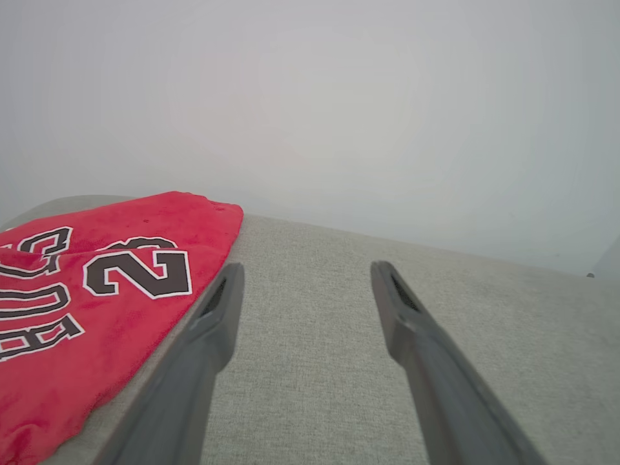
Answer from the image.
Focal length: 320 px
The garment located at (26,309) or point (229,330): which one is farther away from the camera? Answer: Looks like the garment located at (26,309).
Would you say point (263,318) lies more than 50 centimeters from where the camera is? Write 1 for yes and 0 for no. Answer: 0
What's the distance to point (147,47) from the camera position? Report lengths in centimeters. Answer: It's 43.7 centimeters away.
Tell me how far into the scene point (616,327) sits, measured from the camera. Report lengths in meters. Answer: 0.373 meters from the camera.
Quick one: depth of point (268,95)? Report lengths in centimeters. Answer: Point (268,95) sits about 47.2 centimeters away.
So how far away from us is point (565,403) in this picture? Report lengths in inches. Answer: Point (565,403) sits about 10.4 inches away.
